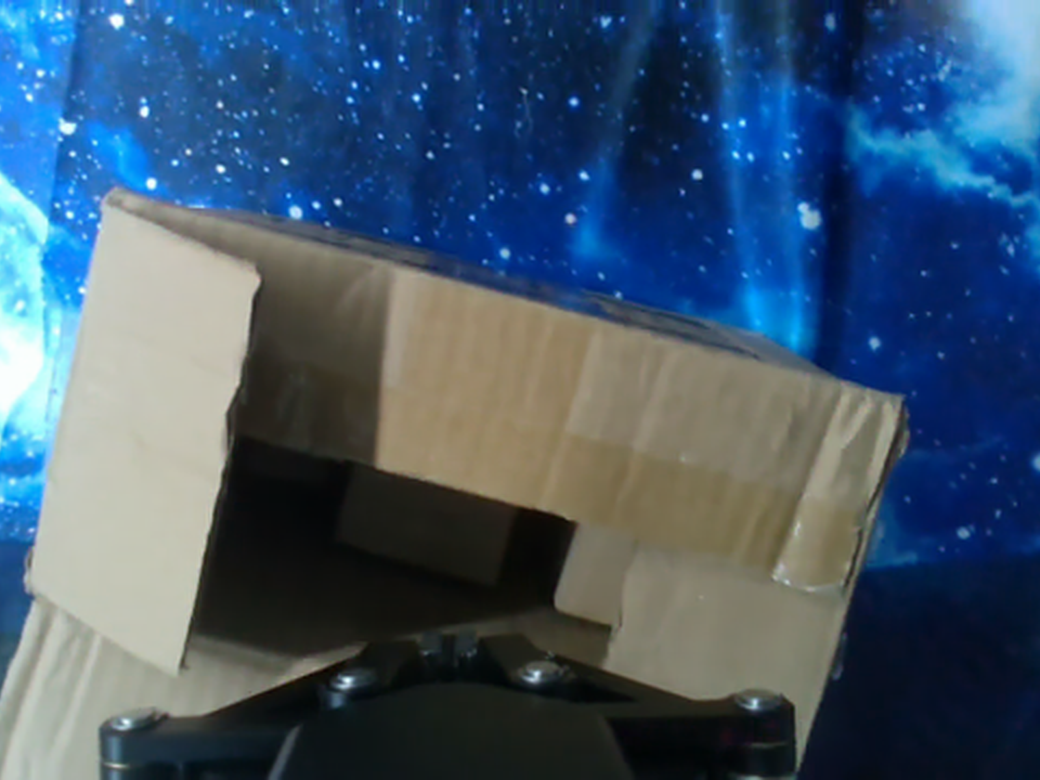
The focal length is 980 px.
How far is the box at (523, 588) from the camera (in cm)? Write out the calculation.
True size ~ 21.0 cm
Opposite edges: (48, 479), (831, 660)
Size in pixels = sqrt((831 - 48)**2 + (660 - 479)**2) = 804 px
Depth = focal length * true size / size in pixels = 980 * 21.0 / 804 = 25.6 cm
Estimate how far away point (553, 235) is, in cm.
38.0
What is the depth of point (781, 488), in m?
0.251
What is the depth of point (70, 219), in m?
0.384
